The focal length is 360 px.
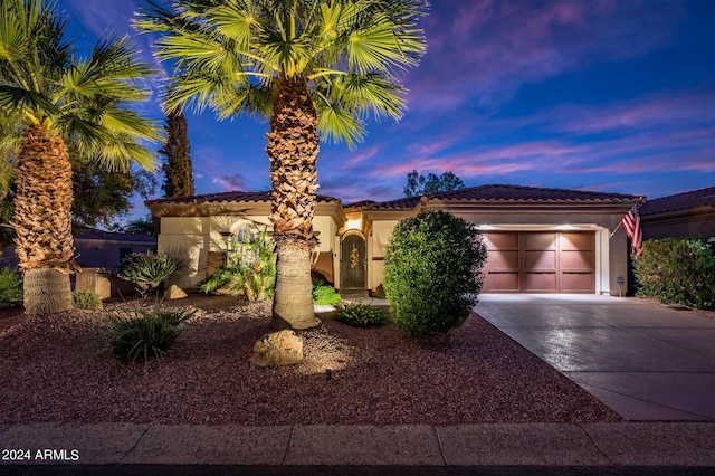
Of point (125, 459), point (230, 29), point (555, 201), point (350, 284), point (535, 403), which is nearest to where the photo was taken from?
point (125, 459)

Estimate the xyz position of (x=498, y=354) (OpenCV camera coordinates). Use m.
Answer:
(2.19, 1.81, 5.53)

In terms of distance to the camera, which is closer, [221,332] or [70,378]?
[70,378]

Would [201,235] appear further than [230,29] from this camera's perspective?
Yes

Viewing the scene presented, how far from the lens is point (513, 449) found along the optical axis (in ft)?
10.4

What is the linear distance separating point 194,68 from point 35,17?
110 inches

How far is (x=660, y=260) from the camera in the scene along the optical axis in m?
10.6

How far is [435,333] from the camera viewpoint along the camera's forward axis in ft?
19.1

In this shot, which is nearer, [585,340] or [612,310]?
[585,340]

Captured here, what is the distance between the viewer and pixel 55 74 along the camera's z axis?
23.4 ft

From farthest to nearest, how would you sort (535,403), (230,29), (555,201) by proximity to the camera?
(555,201)
(230,29)
(535,403)

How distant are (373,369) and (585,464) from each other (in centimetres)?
248

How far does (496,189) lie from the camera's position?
14.5 meters

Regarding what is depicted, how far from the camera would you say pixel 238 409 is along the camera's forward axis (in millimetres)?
3807

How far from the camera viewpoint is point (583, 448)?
3.20m

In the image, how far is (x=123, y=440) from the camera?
10.9 feet

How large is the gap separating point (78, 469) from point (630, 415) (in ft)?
17.1

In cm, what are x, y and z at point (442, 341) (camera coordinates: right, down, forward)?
(143, 173, 596)

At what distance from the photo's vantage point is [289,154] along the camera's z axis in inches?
250

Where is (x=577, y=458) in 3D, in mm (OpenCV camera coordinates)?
(1885, 1895, 3066)

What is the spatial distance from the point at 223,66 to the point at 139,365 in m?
5.29

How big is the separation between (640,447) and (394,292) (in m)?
3.50

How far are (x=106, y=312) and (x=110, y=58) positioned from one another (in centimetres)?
534
